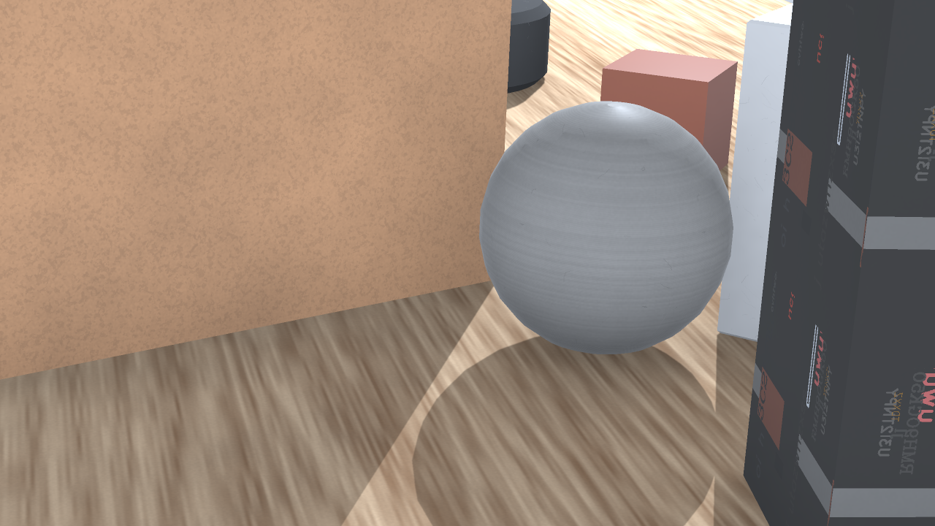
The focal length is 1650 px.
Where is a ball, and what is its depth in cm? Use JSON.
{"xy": [606, 228], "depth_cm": 40.4}
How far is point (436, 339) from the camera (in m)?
0.448
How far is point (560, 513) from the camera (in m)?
0.357
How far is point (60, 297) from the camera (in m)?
0.414
